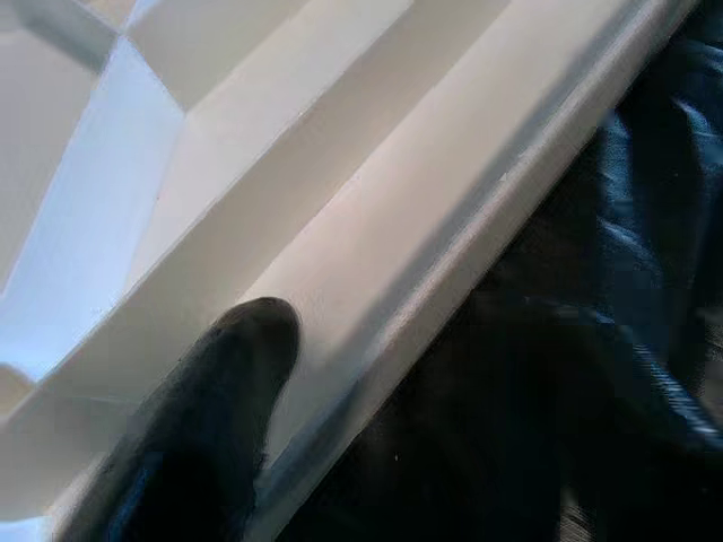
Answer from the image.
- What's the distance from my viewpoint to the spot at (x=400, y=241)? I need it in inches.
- 5.0in
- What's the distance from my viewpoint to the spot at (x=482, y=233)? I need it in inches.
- 4.3in
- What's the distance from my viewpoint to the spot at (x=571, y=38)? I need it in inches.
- 5.7in
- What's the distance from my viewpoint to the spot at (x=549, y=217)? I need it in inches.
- 4.9in
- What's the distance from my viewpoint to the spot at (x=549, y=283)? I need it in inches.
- 4.5in
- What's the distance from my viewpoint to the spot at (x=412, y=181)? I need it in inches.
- 5.3in
